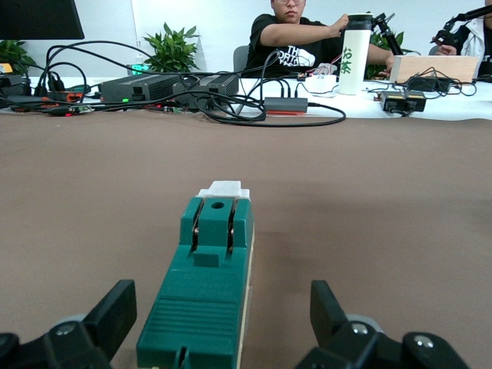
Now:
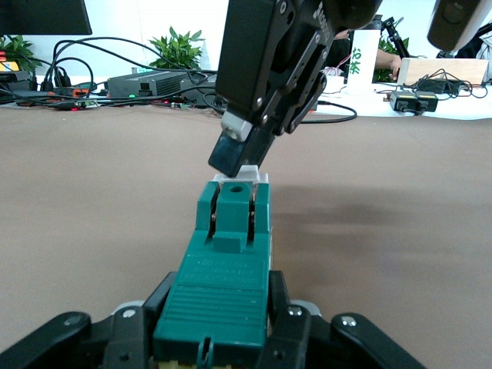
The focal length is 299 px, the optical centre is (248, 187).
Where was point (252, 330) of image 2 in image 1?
[224, 339]
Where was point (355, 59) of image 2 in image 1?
[346, 59]
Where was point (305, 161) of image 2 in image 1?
[291, 168]
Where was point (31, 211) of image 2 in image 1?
[27, 224]
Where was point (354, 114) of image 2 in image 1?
[342, 116]
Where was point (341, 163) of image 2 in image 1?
[326, 169]
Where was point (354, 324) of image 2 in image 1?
on the gripper
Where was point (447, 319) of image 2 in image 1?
[408, 323]
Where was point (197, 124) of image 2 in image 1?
[188, 130]
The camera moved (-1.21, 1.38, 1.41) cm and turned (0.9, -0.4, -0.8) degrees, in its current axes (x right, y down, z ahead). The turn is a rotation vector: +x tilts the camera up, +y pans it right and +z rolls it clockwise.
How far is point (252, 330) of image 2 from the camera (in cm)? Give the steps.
In image 1: (224, 339)
Lens distortion: small
With the camera's turn undone = (224, 339) rotated by (-0.9, 0.4, 0.8) degrees = (224, 345)
Parallax in x = 224 - 252 = -28 px
Pixels from centre = 224 - 248 = -24 px
Depth = (focal length × move right - pixels from centre × move ahead) / parallax = (299 × (-1.21) - (-24) × 1.41) / (-28) = (-361.79 - (-33.84)) / (-28) = -327.95 / (-28) = 11.7 cm
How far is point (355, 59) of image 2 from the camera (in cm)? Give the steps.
In image 1: (346, 59)
Lens distortion: small
With the camera's turn undone = (346, 59) rotated by (-0.9, 0.4, 0.8) degrees = (349, 66)
Parallax in y = 66 - 59 = 7 px, too small to triangulate
Depth ≈ 85.8 cm
